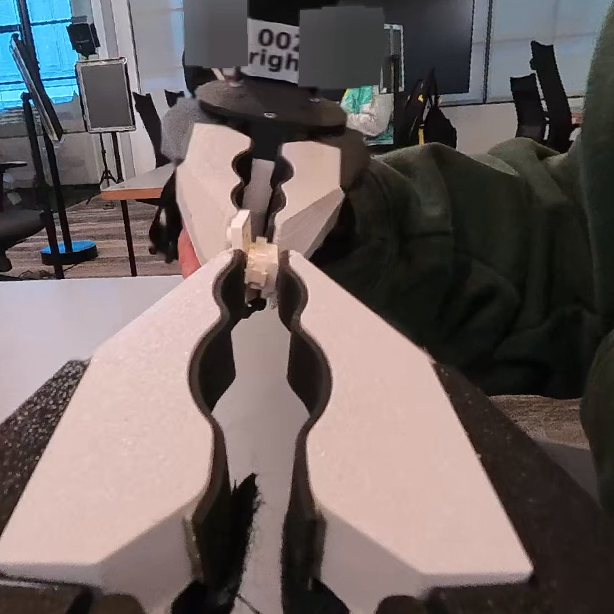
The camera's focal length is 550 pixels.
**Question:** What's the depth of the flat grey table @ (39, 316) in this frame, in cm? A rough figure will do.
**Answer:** The flat grey table @ (39, 316) sits about 52 cm away.

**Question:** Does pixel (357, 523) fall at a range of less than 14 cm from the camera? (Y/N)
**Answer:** Y

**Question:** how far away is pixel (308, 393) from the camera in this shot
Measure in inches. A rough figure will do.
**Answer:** About 4 in from the camera.

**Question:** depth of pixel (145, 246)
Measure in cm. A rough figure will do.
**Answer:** I'd say 380 cm.

